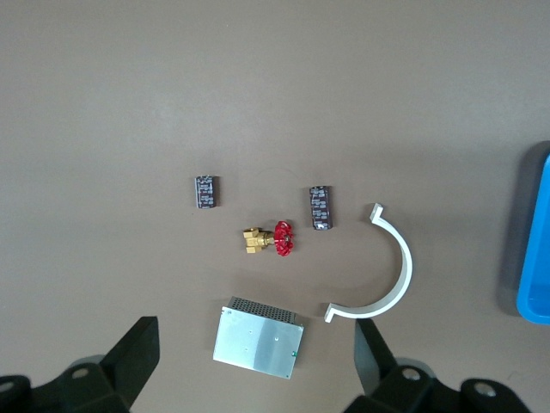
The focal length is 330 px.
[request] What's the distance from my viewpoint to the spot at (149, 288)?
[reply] 55.8 cm
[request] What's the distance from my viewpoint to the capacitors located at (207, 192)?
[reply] 49.3 cm
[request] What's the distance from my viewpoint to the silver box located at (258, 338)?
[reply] 51.8 cm
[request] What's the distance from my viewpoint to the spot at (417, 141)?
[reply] 47.1 cm
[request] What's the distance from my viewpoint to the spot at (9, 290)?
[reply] 58.1 cm
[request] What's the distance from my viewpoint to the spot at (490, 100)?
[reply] 45.1 cm
